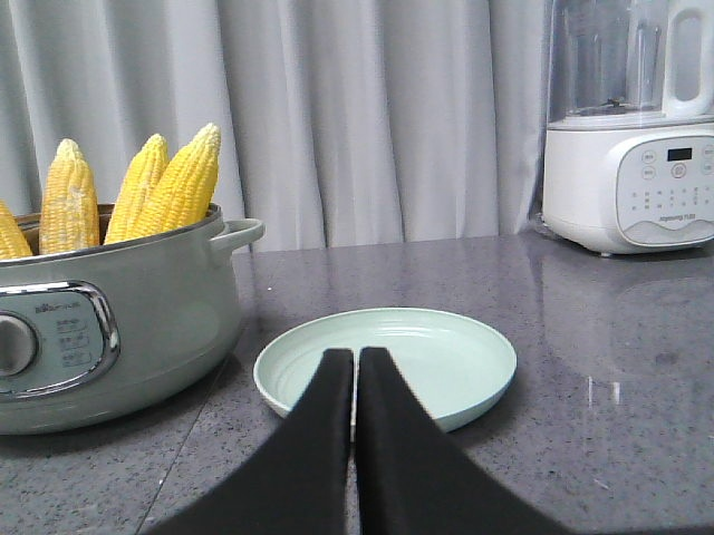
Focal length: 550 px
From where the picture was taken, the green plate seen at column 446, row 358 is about 46 cm away.
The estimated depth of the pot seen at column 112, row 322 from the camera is 37 cm.
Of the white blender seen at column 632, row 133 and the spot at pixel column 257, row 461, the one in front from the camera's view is the spot at pixel column 257, row 461.
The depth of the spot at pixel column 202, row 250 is 43 cm.
